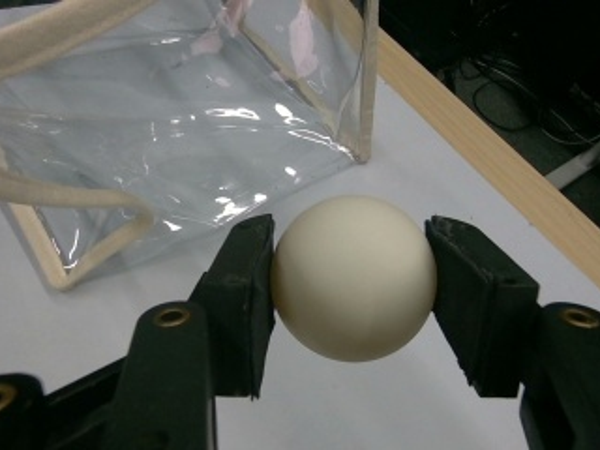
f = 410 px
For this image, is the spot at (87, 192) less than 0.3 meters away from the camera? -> yes
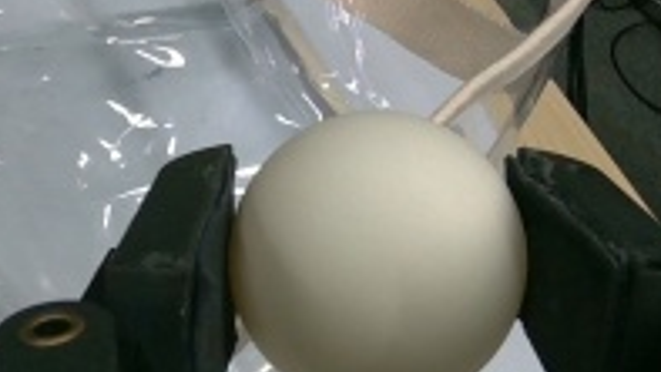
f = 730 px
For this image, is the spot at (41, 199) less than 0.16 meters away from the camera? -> no
